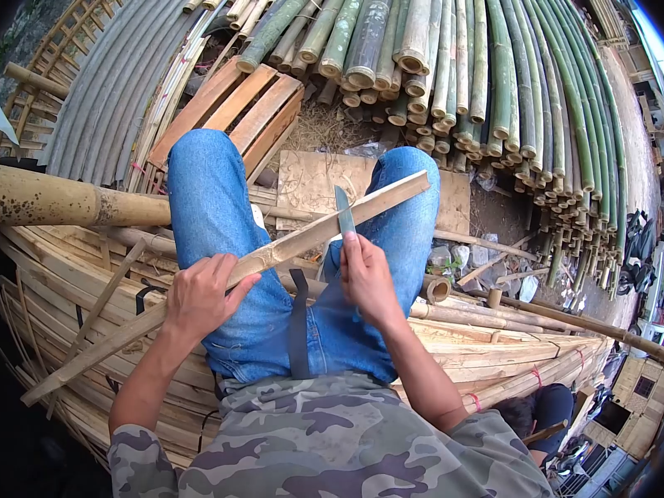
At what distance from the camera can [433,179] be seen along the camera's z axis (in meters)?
0.373

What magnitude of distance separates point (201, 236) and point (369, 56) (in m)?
0.719

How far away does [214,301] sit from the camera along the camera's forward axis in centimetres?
26.5

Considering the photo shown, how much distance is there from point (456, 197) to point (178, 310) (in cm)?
152.1

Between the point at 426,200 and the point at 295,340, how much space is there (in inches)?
11.20

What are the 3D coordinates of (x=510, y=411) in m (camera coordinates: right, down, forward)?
(0.467, 0.427, 0.440)

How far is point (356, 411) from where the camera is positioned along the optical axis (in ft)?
0.838

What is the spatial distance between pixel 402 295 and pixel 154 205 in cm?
65.1

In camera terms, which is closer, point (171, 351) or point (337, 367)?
point (171, 351)

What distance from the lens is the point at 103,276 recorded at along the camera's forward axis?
16.93 inches

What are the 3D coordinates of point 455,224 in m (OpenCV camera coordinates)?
(0.737, -0.147, 1.400)

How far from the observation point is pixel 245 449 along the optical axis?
0.629 ft

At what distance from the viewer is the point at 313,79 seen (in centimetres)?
112.8

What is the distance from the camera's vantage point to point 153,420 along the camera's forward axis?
0.767 ft

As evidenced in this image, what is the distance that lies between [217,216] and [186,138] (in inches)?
4.86

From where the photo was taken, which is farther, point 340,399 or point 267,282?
point 267,282

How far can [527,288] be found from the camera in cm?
156.6

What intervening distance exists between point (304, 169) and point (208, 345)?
1.031m

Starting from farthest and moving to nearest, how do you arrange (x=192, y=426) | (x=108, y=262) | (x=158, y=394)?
(x=192, y=426)
(x=108, y=262)
(x=158, y=394)

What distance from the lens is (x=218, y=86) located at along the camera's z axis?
0.767 meters

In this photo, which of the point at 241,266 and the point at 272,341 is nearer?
the point at 241,266

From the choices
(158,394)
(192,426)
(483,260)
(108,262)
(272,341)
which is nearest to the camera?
(158,394)

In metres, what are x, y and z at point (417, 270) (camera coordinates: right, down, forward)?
(0.133, 0.033, 0.382)
